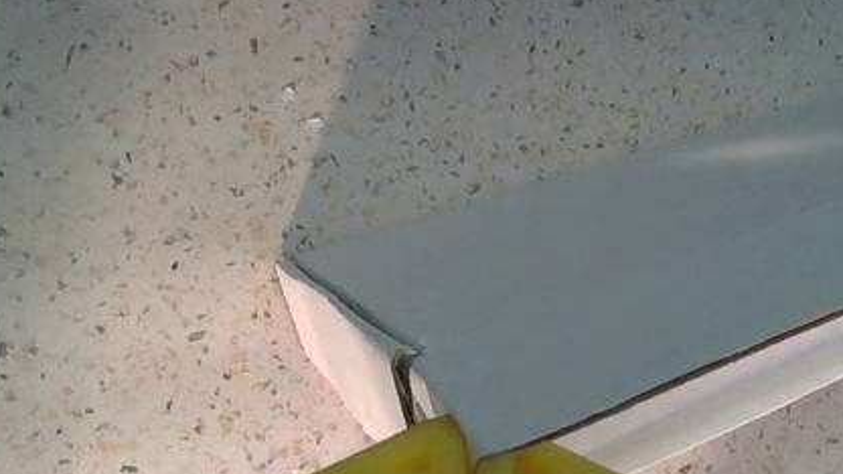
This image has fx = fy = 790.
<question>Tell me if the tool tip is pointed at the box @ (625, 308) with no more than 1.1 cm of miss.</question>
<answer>No.</answer>
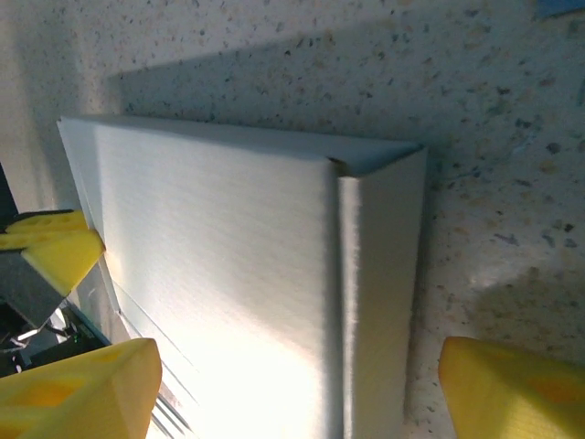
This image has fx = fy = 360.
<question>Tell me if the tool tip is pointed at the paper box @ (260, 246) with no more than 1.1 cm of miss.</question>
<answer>No.</answer>
